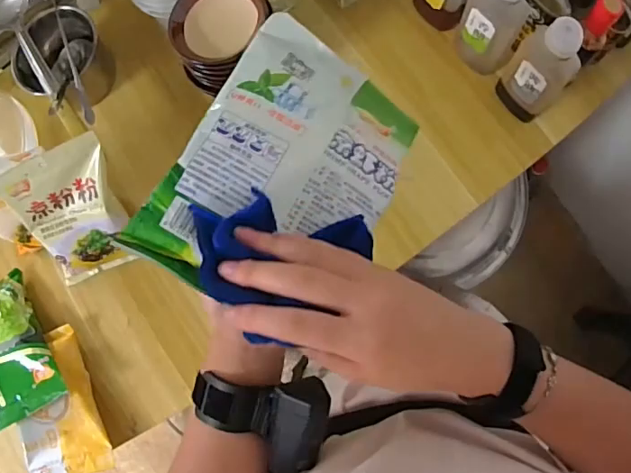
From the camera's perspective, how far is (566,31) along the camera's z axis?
52.1cm

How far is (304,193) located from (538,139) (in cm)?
48.9

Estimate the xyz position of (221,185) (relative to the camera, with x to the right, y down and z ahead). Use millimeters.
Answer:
(-58, -31, 340)

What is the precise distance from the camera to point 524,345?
0.326 meters

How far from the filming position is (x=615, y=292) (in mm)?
1307

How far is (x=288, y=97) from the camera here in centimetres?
36.8

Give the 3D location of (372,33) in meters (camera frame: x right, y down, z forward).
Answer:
(0.084, -0.288, 0.753)

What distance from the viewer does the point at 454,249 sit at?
1141 mm

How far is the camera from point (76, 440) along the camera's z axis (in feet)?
2.154

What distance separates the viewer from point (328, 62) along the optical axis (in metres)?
0.405

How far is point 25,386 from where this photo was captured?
2.157 feet

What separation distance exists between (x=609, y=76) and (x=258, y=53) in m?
0.608

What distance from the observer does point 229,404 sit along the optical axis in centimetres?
35.3

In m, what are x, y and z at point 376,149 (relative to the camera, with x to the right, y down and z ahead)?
(0.043, -0.061, 0.386)
